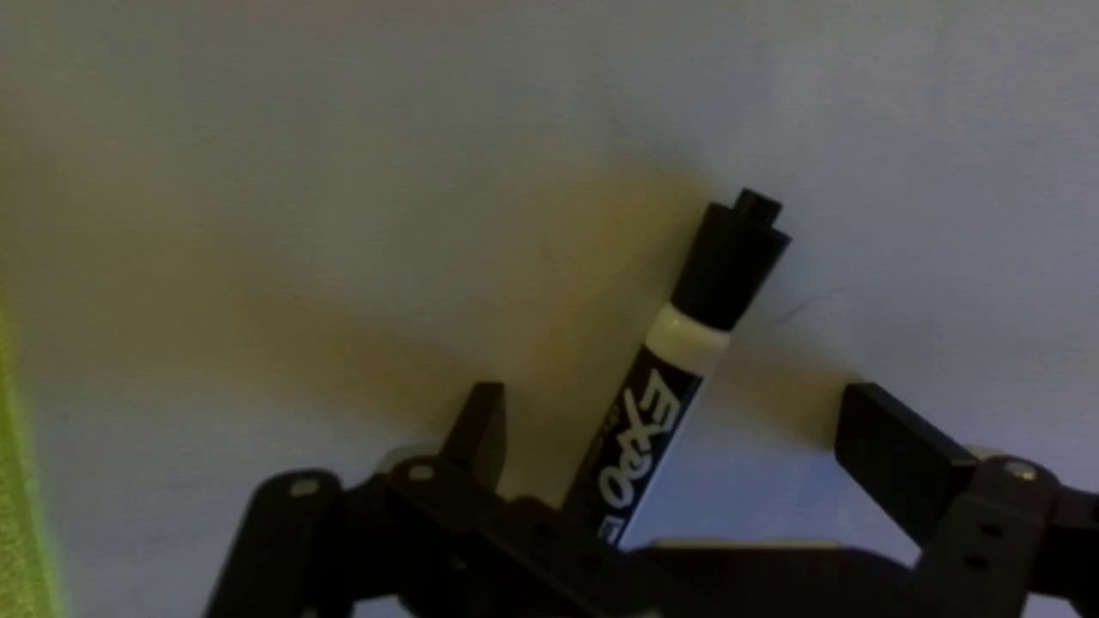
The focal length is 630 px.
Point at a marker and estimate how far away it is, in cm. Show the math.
Position in the image: (738, 247)
Edge pixels: (644, 344), (704, 379)
Size in pixels = sqrt((704 - 644)^2 + (379 - 344)^2) = 69 px
True size ≈ 1.5 cm
Distance from the camera = focal length * true size / size in pixels = 630 * 1.5 / 69 = 13.7 cm
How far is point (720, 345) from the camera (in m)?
0.138
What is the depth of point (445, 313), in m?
0.146
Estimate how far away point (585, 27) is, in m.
0.125
